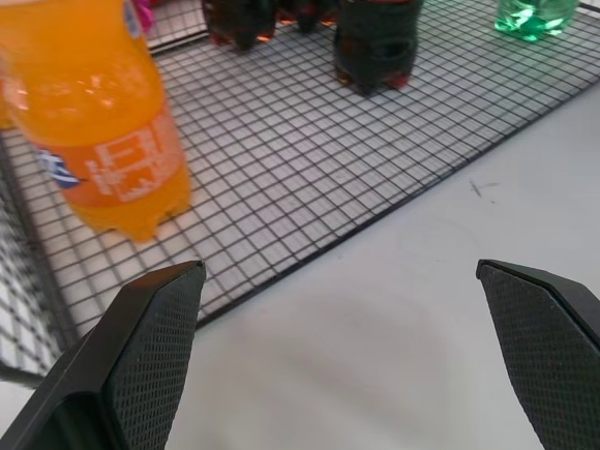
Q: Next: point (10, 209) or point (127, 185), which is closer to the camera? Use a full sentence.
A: Out of point (10, 209) and point (127, 185), closest to the camera is point (127, 185).
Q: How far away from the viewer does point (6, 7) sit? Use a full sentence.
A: Relative to the camera, point (6, 7) sits at a depth of 13.3 cm.
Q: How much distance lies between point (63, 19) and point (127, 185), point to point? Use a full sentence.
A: A string stretched from point (63, 19) to point (127, 185) would measure 7.0 cm.
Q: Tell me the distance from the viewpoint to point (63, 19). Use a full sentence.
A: Point (63, 19) sits 14.1 cm from the camera.
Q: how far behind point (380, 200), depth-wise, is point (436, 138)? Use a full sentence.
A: The front-to-back separation from point (380, 200) back to point (436, 138) is 3.4 cm.
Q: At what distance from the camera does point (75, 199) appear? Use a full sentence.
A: The image puts point (75, 199) at a depth of 18.9 cm.
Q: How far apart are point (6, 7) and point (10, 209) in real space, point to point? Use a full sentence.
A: The straight-line distance between point (6, 7) and point (10, 209) is 12.7 cm.
